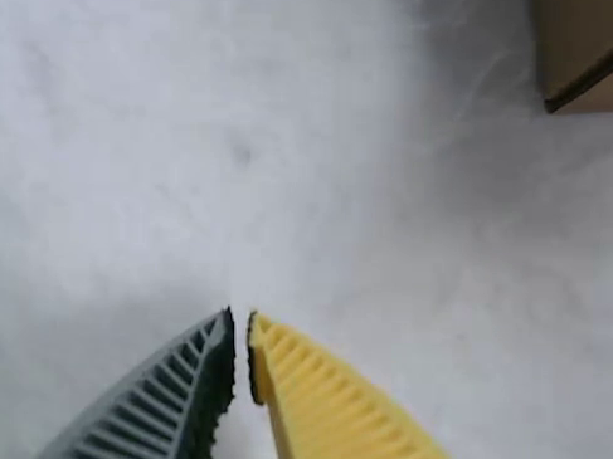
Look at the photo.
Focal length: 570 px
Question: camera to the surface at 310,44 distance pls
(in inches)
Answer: About 6 inches.

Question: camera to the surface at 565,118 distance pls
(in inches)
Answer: About 6 inches.

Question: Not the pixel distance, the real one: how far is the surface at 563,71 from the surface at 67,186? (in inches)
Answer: About 5 inches.

